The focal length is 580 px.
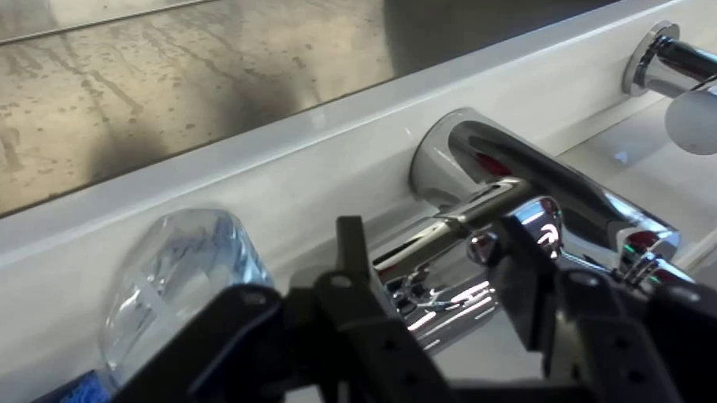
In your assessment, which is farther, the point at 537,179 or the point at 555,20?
the point at 555,20

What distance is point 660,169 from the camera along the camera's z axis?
0.394 meters

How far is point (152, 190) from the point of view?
0.659 ft

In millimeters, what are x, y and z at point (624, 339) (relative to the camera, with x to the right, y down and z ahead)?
(45, 23, 101)

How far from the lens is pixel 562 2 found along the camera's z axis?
0.393 m

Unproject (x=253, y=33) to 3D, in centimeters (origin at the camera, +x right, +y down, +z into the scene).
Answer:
(-5.8, -9.3, 31.4)

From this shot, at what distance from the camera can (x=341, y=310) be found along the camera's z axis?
0.114 m

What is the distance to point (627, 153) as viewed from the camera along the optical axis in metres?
0.404

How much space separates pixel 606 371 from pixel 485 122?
0.685 feet

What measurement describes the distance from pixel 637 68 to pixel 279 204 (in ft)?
0.893

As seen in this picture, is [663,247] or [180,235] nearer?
[180,235]

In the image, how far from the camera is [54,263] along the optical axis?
0.184m

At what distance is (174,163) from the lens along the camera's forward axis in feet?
0.696

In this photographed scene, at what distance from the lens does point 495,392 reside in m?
0.096

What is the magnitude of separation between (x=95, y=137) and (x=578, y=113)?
0.290 meters

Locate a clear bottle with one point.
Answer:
(175, 278)

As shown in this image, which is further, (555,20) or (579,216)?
(555,20)

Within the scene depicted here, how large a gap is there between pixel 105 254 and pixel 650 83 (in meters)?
0.359
